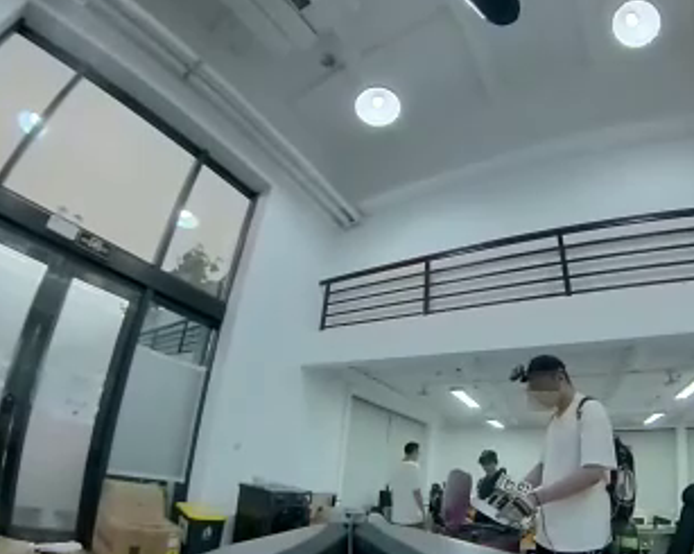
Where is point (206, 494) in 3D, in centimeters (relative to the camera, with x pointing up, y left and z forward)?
(-194.0, 131.1, 255.7)

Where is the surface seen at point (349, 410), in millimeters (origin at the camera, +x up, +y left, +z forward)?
(-1886, -37, 4573)

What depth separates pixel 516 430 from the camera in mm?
5573

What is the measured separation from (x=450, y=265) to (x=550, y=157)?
1858mm

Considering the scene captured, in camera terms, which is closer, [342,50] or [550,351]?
[550,351]

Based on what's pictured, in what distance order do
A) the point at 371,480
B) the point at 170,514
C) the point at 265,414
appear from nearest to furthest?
the point at 170,514
the point at 265,414
the point at 371,480

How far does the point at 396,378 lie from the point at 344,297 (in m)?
1.463

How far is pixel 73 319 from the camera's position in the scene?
2345mm

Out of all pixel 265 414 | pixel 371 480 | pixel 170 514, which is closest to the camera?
pixel 170 514

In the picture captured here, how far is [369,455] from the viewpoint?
4.799 m

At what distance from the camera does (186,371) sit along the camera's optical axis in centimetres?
306.7

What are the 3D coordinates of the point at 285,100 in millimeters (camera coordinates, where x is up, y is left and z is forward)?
(2393, 795, 4501)

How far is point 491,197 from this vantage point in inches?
154.64

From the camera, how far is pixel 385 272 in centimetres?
420.4

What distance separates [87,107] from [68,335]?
7.371 feet

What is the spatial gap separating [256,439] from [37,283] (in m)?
2.504

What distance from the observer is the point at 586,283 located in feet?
9.259

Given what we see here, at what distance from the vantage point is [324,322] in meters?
4.386

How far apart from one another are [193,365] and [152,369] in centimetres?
44.6

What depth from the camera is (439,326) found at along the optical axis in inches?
129.85

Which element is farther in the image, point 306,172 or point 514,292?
point 306,172

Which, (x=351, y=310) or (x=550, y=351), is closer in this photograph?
(x=550, y=351)

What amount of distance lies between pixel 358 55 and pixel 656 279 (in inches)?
155.53
